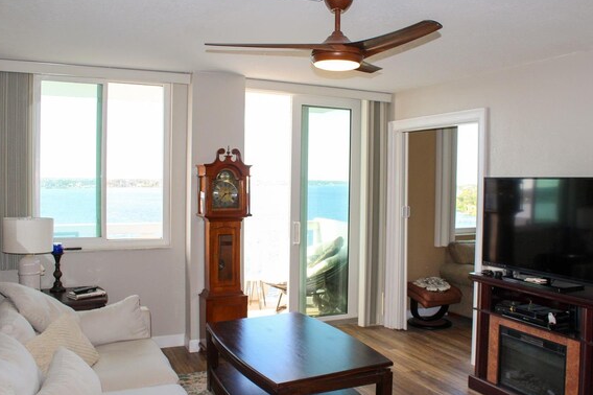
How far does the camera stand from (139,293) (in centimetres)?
469

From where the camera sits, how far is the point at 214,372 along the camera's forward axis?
3.52m

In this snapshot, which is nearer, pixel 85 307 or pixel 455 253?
pixel 85 307

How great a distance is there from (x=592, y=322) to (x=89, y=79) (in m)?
4.11

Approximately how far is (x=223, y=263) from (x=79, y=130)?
1658 millimetres

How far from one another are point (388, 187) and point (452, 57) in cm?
189

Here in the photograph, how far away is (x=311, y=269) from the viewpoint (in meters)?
5.40

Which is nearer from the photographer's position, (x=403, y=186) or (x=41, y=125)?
(x=41, y=125)

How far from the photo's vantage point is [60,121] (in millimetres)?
4464

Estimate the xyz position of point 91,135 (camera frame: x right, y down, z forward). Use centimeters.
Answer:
(-174, -53, 457)

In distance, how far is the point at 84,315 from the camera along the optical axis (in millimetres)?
3475

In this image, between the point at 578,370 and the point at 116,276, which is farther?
the point at 116,276

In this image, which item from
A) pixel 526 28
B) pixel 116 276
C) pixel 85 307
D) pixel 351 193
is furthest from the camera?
pixel 351 193

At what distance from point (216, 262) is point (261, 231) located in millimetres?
1682

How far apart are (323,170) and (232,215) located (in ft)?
4.27

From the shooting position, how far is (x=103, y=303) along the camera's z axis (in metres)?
3.92

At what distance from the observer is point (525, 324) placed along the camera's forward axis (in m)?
3.46

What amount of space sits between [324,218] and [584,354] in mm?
2848

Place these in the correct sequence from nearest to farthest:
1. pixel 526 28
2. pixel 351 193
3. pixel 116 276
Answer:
1. pixel 526 28
2. pixel 116 276
3. pixel 351 193

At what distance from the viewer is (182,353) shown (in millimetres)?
4581

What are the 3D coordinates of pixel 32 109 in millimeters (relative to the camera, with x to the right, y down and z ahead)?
(-2115, -709, 4314)

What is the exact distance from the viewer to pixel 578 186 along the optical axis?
325 cm

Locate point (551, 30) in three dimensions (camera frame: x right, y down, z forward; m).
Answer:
(1.50, -0.98, 3.09)
